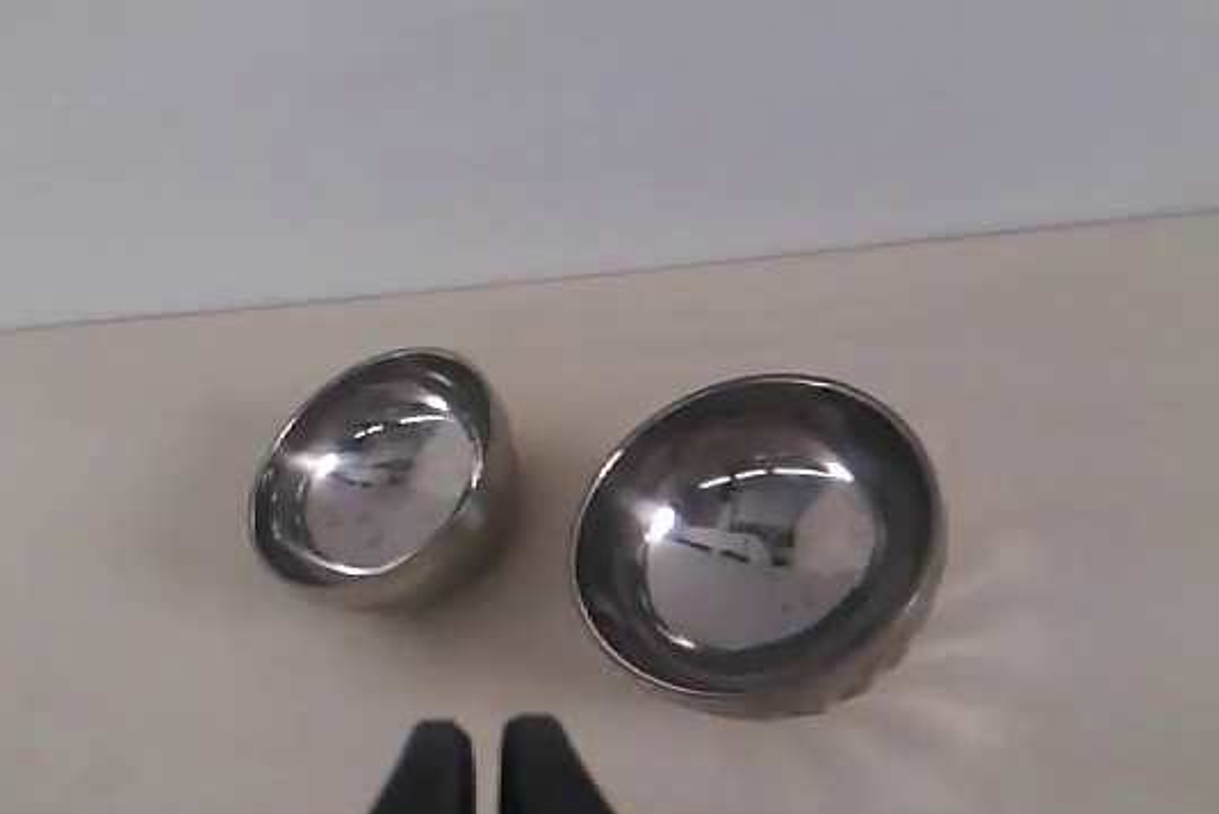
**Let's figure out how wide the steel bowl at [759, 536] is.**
It's about 14.0 cm across.

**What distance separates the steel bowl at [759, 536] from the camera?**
The steel bowl at [759, 536] sits about 45.2 cm away.

